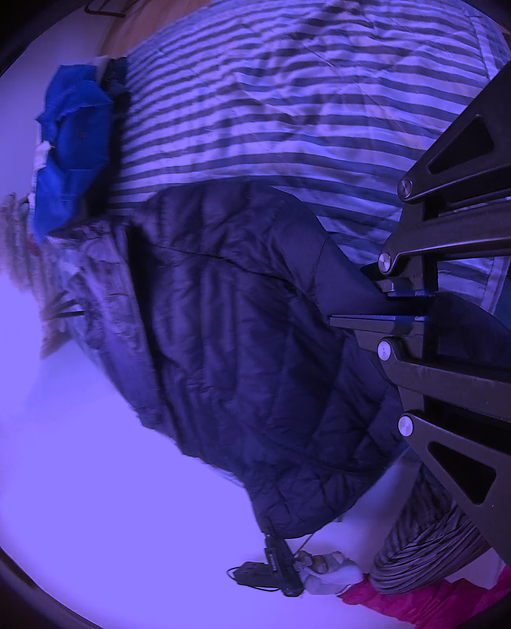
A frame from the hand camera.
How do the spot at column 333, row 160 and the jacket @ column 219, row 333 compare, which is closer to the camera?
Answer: the spot at column 333, row 160
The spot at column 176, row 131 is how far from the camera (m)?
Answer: 0.211 meters
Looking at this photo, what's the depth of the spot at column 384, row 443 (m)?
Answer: 0.235 meters
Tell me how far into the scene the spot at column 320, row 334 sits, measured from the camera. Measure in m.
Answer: 0.206 meters
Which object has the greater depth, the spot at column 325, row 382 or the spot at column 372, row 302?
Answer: the spot at column 325, row 382
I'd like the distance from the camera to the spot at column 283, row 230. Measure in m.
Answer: 0.147 meters
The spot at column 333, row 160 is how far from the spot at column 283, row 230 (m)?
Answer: 0.084 meters
